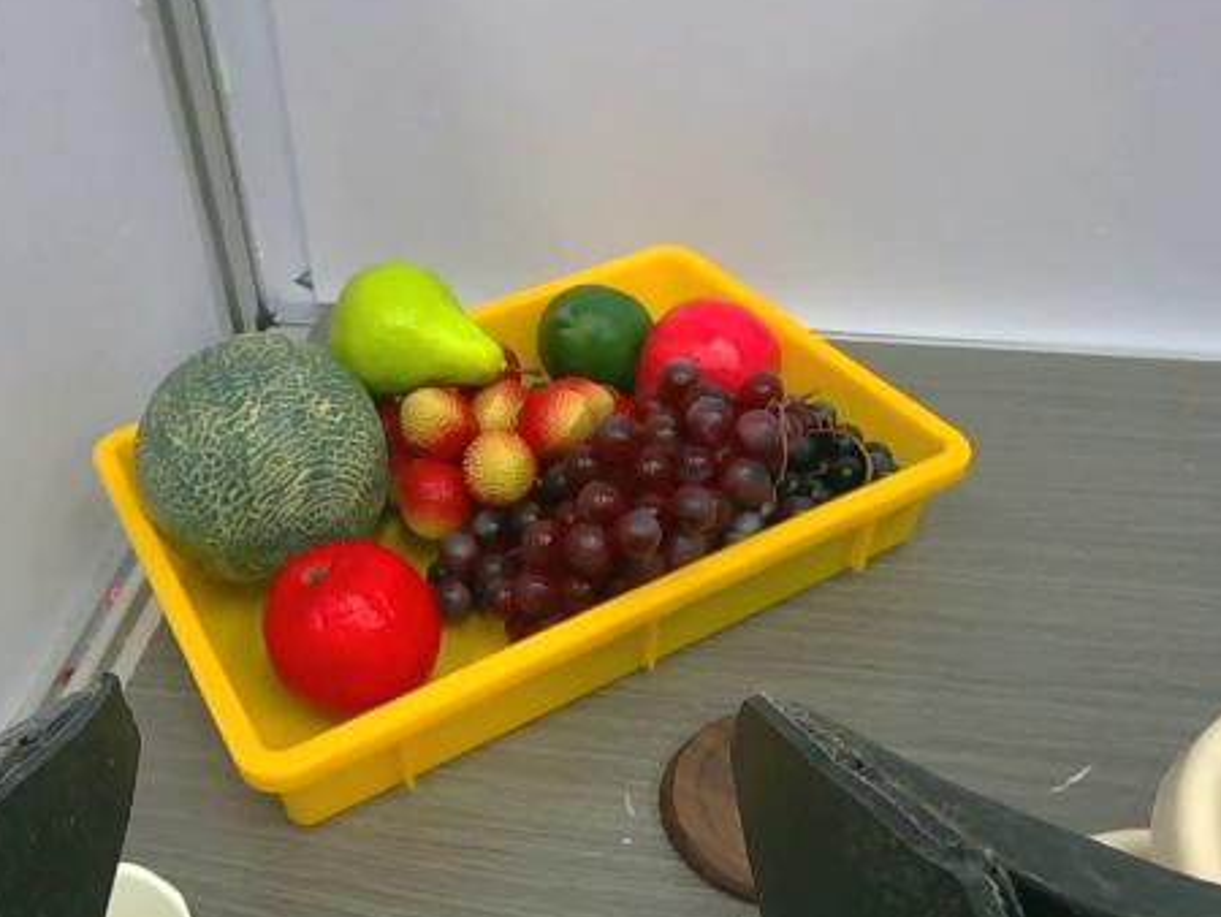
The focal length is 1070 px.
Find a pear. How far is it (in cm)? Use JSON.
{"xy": [402, 337], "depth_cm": 51.5}
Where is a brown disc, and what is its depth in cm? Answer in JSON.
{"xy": [698, 804], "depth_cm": 43.0}
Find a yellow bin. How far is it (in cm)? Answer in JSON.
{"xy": [495, 685], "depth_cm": 42.6}
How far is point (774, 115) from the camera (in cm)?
62.1
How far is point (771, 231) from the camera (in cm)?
67.0
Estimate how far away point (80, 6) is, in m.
0.548
